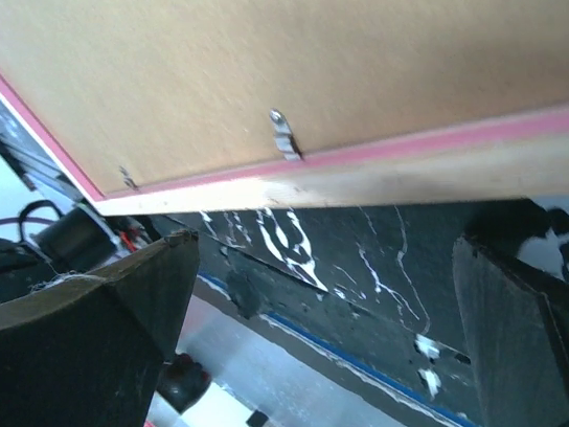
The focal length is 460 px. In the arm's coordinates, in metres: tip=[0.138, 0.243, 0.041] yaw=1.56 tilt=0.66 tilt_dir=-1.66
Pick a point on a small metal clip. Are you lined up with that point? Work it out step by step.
Small metal clip: pixel (285, 140)
Where the gripper would land if lowered vertically: (351, 210)
Offset right in the image ~ -0.037 m
Offset up in the image ~ 0.007 m
Image right, in the arm's axes = (cos(yaw), sin(yaw)) = (cos(1.56), sin(1.56)) = (0.011, 1.000)
Image up, in the arm's axes = (-sin(yaw), cos(yaw)) = (-1.000, 0.011)
Move = offset right * image right + offset up * image up = -0.037 * (0.011, 1.000) + 0.007 * (-1.000, 0.011) = (-0.007, -0.037) m
Goal = tip + move = (0.138, 0.243) + (-0.007, -0.037) = (0.131, 0.206) m
Distance to move = sqrt((-0.007)**2 + (-0.037)**2) = 0.038 m
Lined up (within 0.02 m)? 0.038 >= 0.02, so no
